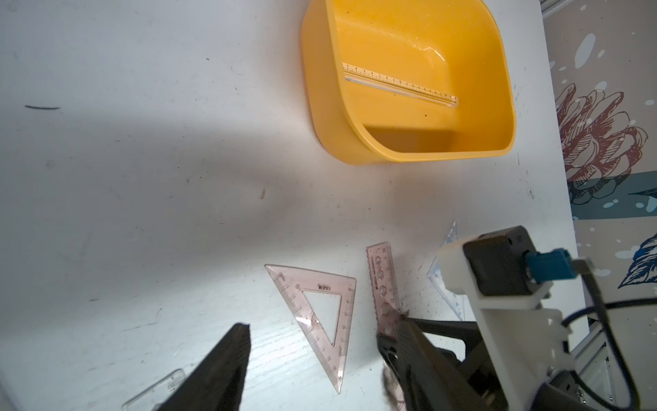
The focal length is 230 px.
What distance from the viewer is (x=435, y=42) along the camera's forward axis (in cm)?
29.0

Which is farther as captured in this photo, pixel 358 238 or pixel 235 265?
pixel 358 238

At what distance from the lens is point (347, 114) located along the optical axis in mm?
148

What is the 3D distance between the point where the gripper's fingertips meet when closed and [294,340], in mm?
103

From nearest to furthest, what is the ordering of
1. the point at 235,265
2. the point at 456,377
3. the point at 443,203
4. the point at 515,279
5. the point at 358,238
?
the point at 456,377, the point at 515,279, the point at 235,265, the point at 358,238, the point at 443,203

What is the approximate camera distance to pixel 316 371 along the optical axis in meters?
0.19

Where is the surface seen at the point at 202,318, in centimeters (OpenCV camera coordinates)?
(-8.1, 7.3, 15.3)

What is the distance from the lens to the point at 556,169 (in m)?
0.49

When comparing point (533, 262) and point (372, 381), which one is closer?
point (533, 262)

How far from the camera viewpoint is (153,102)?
0.15 meters

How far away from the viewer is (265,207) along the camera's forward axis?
0.18 metres

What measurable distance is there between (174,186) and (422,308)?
0.26 m

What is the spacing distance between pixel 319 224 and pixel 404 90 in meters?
0.18

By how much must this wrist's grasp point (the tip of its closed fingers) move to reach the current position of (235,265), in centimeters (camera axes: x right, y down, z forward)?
(-6.4, -0.7, 7.0)

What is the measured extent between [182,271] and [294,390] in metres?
0.12

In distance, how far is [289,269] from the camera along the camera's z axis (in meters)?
0.18

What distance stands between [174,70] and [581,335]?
768 millimetres

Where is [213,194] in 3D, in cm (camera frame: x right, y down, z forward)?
(-7.9, -0.4, 16.3)

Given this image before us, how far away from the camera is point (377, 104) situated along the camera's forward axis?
0.25 metres

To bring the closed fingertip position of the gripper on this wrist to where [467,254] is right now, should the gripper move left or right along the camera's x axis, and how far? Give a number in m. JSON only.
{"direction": "right", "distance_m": 0.085}

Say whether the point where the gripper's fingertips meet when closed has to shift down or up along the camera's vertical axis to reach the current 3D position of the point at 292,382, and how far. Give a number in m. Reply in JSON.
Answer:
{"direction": "down", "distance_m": 0.079}

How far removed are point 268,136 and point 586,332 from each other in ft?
2.40

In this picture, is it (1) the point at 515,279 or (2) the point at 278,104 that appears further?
(2) the point at 278,104

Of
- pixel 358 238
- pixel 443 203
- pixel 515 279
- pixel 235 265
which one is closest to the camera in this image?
pixel 515 279

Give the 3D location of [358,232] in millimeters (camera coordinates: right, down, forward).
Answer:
(32, 28, 221)

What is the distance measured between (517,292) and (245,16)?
26.1 cm

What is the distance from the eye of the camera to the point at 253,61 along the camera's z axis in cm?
18.8
